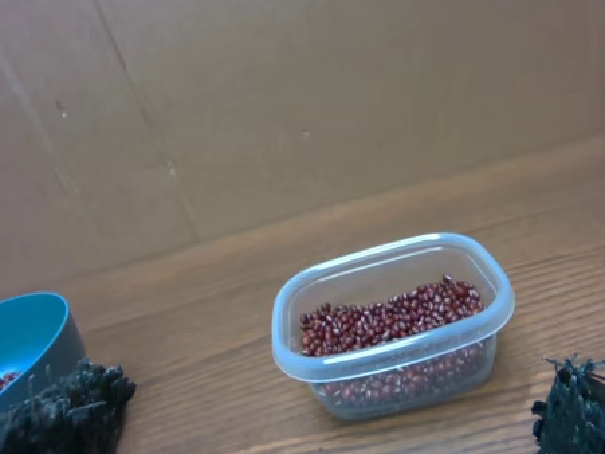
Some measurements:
Query: How big is the sideways gap from the hand to the blue bowl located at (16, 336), and which way? Answer in a sentence.
Result: That's 0.284 m left.
Query: If we only count the gripper's forward direction, how far is the blue bowl from the fingertips? Tell me briefly.
Result: 0.230 m forward.
